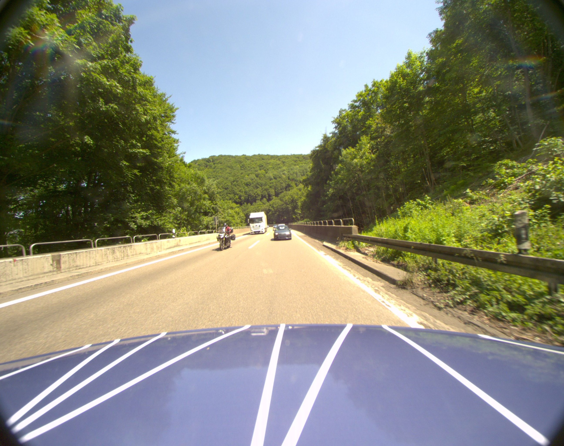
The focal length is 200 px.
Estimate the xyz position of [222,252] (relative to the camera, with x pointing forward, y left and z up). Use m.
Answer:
(12.73, 3.90, -1.76)

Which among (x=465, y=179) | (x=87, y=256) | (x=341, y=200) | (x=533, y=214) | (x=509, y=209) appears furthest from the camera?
(x=341, y=200)

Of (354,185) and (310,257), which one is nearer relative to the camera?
(310,257)

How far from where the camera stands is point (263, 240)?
20.2m

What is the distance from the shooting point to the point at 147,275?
7284mm

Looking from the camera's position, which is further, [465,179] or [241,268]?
[465,179]

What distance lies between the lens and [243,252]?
12.2 metres

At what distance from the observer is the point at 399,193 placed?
44989mm

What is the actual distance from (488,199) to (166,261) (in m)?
16.4

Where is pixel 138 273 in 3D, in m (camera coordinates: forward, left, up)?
(7.68, 5.62, -1.88)

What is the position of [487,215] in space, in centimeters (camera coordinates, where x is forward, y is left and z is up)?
(790, -817, 39)

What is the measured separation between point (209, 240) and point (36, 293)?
594 inches

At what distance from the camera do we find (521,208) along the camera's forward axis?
664 cm

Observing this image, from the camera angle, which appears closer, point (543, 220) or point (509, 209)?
point (543, 220)

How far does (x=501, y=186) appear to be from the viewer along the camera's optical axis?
9800 millimetres

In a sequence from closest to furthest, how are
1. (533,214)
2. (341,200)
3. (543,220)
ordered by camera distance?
(543,220), (533,214), (341,200)

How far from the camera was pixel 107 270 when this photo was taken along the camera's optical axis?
7905mm

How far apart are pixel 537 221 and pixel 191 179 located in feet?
97.4

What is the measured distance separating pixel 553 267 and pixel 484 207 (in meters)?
6.67

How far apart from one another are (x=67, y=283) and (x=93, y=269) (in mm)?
1757

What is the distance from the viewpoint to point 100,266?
8383 millimetres

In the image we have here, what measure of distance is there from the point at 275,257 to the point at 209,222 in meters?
30.6

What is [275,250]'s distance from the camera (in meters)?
12.3
